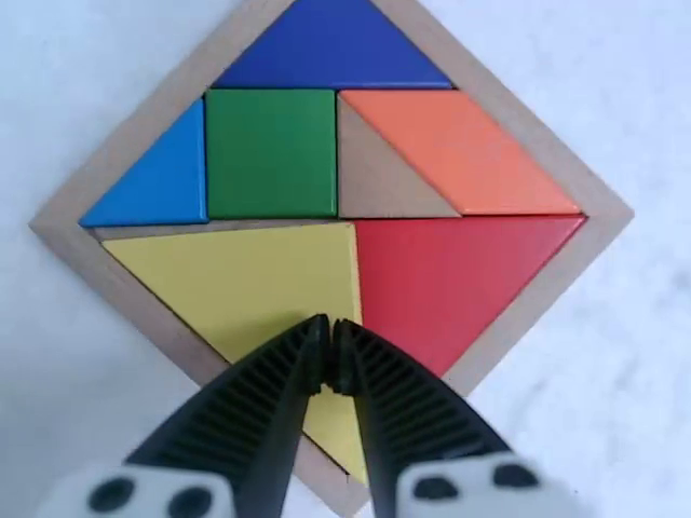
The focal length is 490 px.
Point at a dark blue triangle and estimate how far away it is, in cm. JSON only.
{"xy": [328, 49], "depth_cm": 13.6}
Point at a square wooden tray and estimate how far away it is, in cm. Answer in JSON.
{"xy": [534, 297], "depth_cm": 14.0}
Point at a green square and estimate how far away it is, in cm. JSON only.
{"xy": [271, 151], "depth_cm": 13.5}
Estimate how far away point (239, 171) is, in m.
0.14
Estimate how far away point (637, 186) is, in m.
0.14
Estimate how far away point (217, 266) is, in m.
0.14
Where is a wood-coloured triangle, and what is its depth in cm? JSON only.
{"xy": [378, 185], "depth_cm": 13.7}
